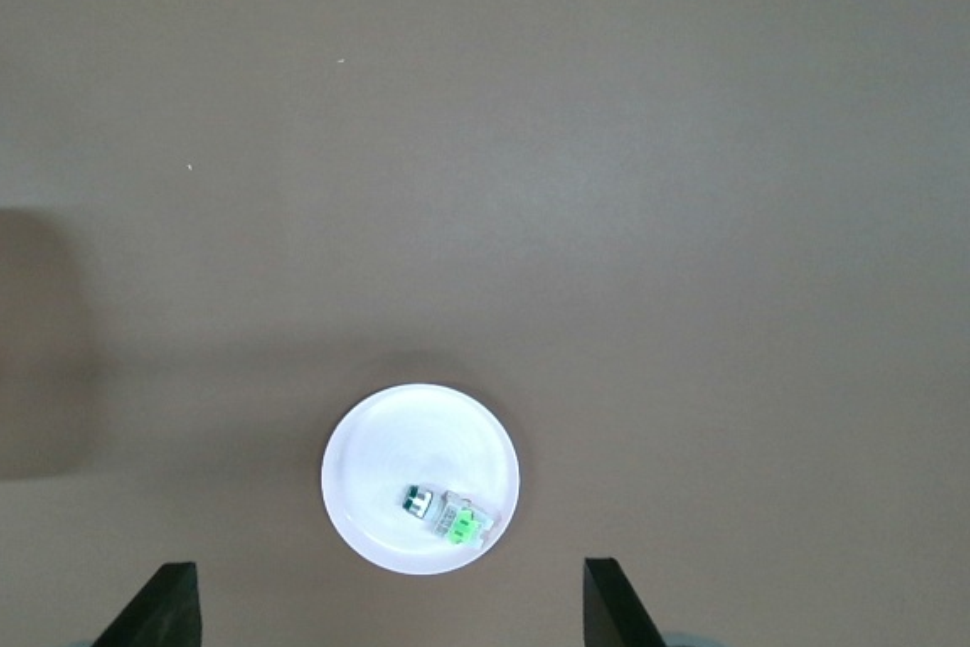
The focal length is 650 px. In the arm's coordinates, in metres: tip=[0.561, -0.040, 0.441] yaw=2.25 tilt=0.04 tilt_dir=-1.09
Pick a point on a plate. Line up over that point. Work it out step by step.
Plate: pixel (421, 433)
Spot straight below the gripper: (438, 347)
Error right in the image ≈ -0.016 m
Error up in the image ≈ -0.079 m
Image right, in the arm's axes = (cos(yaw), sin(yaw)) = (cos(2.25), sin(2.25)) = (-0.628, 0.778)
Image up, in the arm's axes = (-sin(yaw), cos(yaw)) = (-0.778, -0.628)
Move = error right × image right + error up × image up = -0.016 × (-0.628, 0.778) + (-0.079) × (-0.778, -0.628) = (0.072, 0.037) m
Target = tip + move = (0.561, -0.040) + (0.072, 0.037) = (0.633, -0.003) m
Length of the move = √(0.072² + 0.037²) = 0.081 m
Already lined up (within 0.02 m)? 0.081 ≥ 0.02, so no
